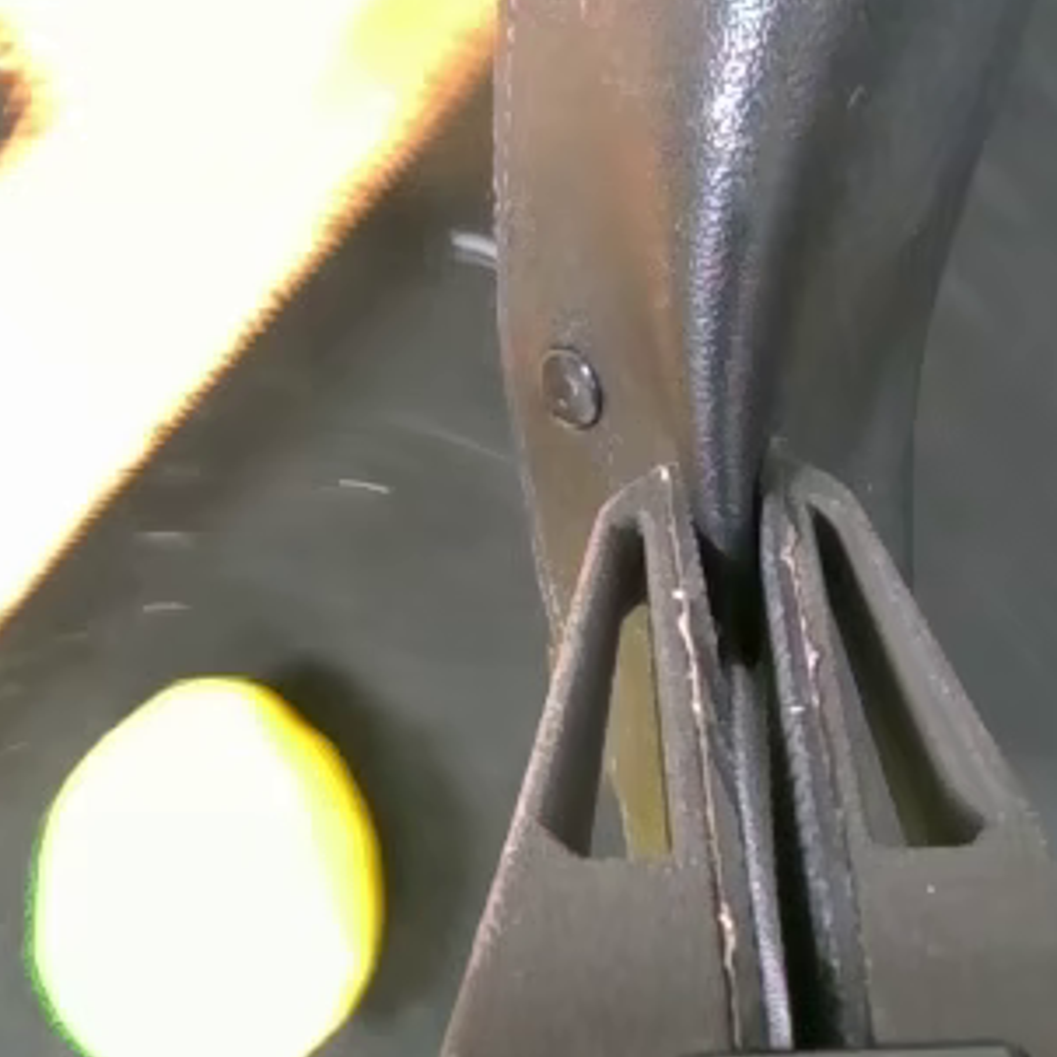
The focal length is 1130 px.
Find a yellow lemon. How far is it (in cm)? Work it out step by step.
Pixel: (204, 887)
Edge pixels: (67, 774), (344, 1020)
Span in pixels = sqrt((344 - 67)**2 + (1020 - 774)**2) = 370 px
Physical span ~ 8.0 cm
Depth = focal length * physical span / span in pixels = 1130 * 8.0 / 370 = 24.4 cm
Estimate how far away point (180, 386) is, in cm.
26.8
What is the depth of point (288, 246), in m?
0.259
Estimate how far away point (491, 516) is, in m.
0.266
